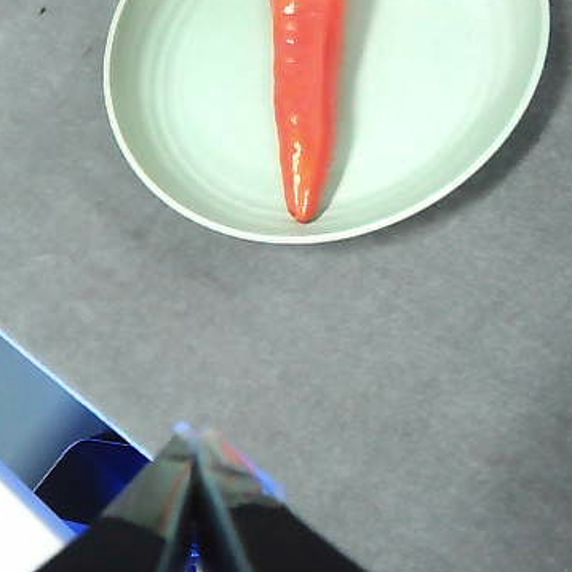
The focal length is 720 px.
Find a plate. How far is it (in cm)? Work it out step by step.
Location: (440, 74)
Opposite edges: (103, 87), (536, 87)
Apparent size = 536 - 103 = 433 px
Real size: about 19.0 cm
Distance from the camera = focal length * real size / apparent size = 720 * 19.0 / 433 = 31.6 cm
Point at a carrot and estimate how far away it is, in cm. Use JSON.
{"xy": [307, 59], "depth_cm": 31.5}
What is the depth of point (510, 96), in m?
0.300
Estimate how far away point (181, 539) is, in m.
0.107
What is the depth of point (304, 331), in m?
0.317
